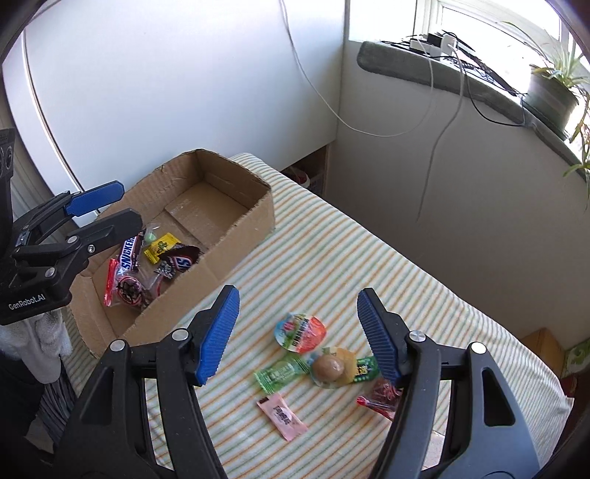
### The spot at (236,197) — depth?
294mm

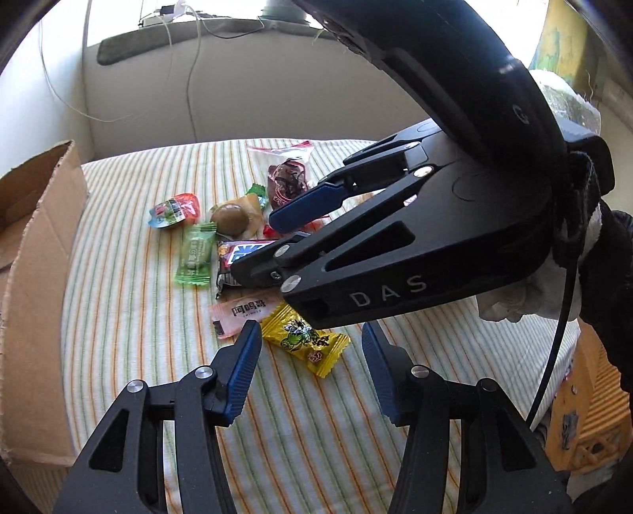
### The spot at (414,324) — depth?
154mm

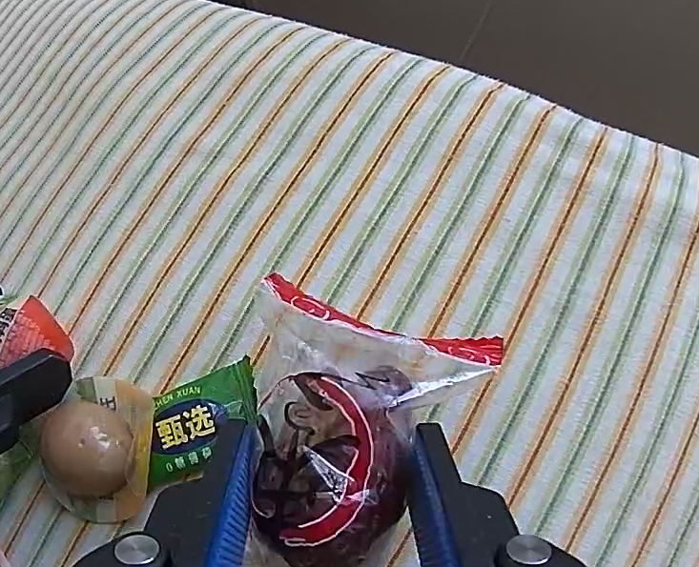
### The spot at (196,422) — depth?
142mm

